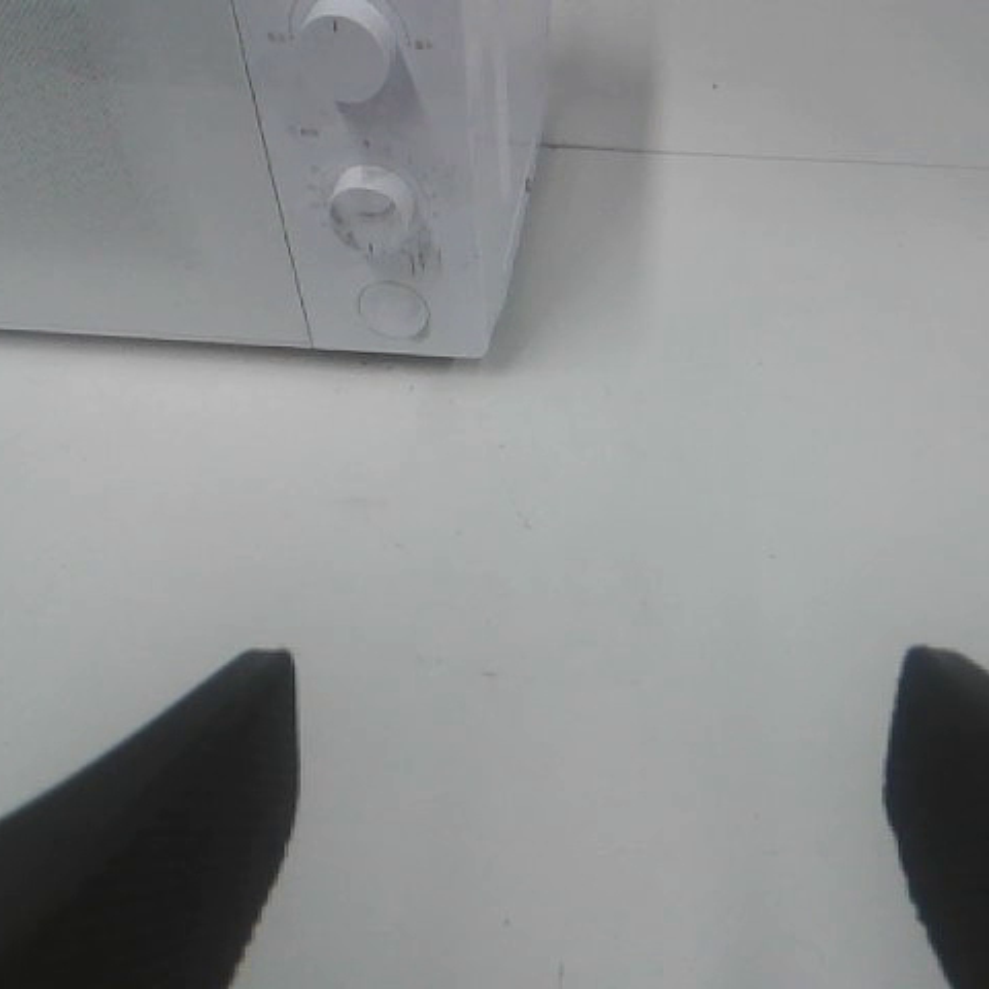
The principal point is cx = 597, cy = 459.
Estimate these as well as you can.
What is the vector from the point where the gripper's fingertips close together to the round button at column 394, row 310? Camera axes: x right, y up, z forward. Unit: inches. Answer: (-4.0, 4.1, 15.6)
